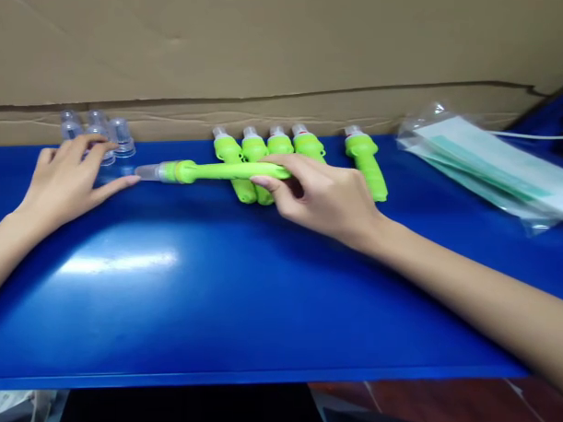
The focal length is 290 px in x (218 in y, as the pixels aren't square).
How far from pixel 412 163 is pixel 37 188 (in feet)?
1.674

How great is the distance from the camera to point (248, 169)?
0.299 metres

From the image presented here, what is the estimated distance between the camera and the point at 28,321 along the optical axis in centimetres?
19.8

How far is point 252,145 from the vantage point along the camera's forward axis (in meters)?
0.426

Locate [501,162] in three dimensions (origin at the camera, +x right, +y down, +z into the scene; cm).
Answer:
(25.0, -8.3, 50.9)

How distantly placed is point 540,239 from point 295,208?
29.2 cm

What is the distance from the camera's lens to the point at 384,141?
21.66 inches

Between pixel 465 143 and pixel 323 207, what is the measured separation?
328 millimetres

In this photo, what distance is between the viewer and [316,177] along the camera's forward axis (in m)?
0.275

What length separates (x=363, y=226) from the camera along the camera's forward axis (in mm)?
303

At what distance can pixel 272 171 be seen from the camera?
0.294m

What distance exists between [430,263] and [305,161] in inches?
5.77

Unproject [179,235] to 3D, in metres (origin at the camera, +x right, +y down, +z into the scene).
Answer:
(-0.106, 0.039, 0.314)

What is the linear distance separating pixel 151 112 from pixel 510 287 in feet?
1.400

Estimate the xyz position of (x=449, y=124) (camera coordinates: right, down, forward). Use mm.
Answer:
(218, -166, 543)

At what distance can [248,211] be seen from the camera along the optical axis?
0.371 meters

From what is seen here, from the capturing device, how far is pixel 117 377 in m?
0.215

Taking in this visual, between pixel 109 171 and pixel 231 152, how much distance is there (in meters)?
0.198
